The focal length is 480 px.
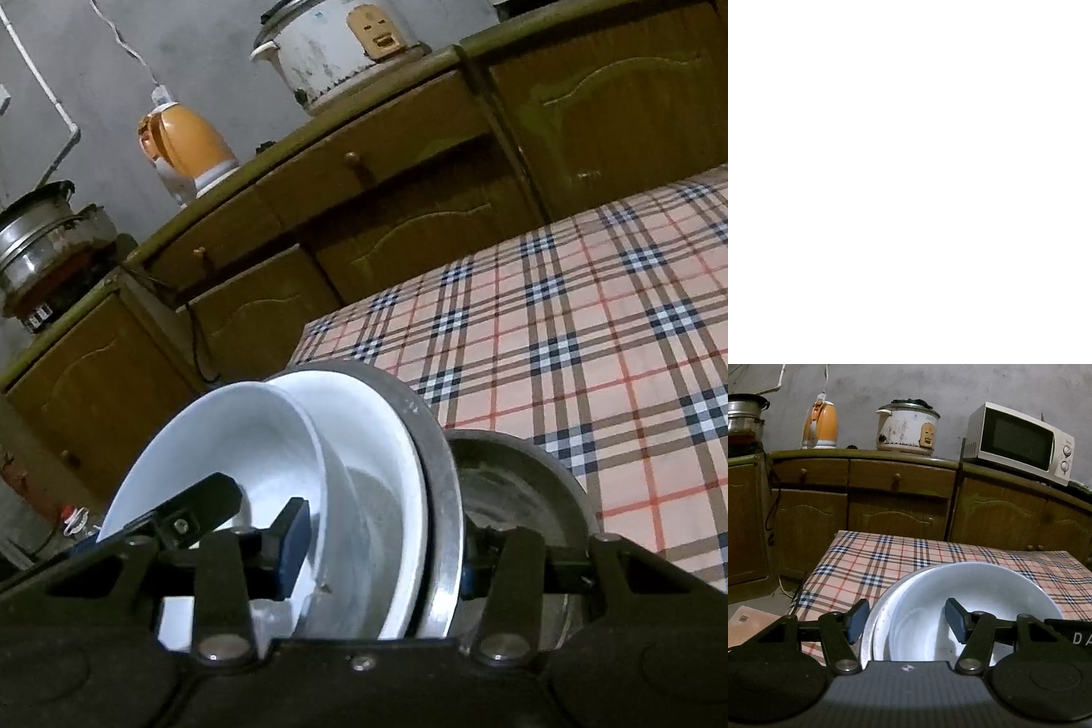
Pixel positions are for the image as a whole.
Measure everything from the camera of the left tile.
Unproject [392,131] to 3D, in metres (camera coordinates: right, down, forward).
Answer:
(0.039, -0.339, 0.648)

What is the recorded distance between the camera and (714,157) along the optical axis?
523 mm

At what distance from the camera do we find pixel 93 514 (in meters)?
1.061

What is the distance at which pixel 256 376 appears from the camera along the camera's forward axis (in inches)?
41.32

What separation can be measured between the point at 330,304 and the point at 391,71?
44.7 cm

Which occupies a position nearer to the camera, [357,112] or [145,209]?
[357,112]

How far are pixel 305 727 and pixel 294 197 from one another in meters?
0.790

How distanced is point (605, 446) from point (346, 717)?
0.860ft

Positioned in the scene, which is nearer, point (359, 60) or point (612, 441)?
point (612, 441)

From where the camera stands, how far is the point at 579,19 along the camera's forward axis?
0.482m

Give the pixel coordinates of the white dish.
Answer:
[386, 483]

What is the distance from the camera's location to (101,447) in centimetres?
100.5

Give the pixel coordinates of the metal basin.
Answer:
[523, 495]

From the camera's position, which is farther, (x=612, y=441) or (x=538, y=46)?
(x=538, y=46)

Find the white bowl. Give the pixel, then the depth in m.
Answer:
(244, 442), 0.188 m

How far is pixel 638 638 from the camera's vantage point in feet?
0.165

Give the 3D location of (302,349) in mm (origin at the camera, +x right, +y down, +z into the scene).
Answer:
(-79, -19, 615)

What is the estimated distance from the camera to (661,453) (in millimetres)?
233

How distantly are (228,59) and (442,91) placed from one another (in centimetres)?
79.4

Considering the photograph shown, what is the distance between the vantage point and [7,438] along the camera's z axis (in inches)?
43.45
